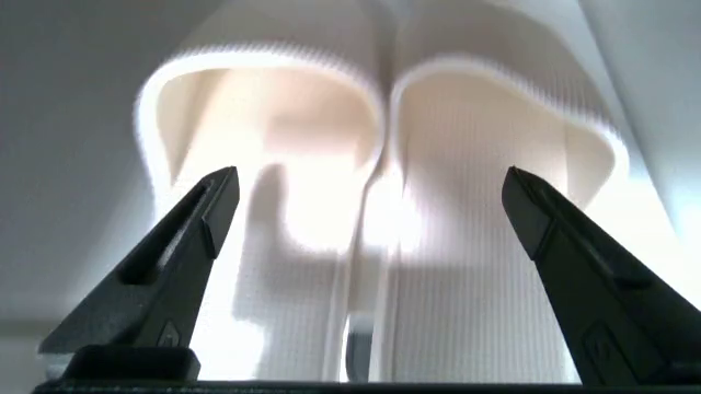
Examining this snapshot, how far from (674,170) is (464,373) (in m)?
0.142

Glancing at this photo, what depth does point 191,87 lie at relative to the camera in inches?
5.50

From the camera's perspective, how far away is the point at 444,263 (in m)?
0.133

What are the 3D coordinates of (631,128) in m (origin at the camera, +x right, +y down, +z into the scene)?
(0.154, -0.036, 0.195)

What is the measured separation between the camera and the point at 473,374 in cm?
12.0

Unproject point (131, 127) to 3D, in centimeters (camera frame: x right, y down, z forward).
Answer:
(-10.3, -3.2, 17.1)

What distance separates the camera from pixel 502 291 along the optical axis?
130 millimetres

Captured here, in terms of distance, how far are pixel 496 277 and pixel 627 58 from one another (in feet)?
0.534

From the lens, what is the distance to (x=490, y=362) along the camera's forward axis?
0.399 ft

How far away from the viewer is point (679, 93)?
6.63 inches

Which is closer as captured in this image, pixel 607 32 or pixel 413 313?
pixel 413 313

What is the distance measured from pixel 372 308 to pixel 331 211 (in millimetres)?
40

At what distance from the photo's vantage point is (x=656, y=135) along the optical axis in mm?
178

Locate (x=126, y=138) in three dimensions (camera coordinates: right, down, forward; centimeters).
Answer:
(-10.4, -2.7, 16.8)

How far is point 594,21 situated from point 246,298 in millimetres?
259

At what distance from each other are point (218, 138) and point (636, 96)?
21.5cm

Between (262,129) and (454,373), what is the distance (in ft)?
0.382

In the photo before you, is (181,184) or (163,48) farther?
(163,48)

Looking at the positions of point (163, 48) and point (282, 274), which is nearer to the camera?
point (282, 274)

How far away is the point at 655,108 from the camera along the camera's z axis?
7.10 inches

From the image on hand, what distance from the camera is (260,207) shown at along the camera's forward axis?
0.140 m
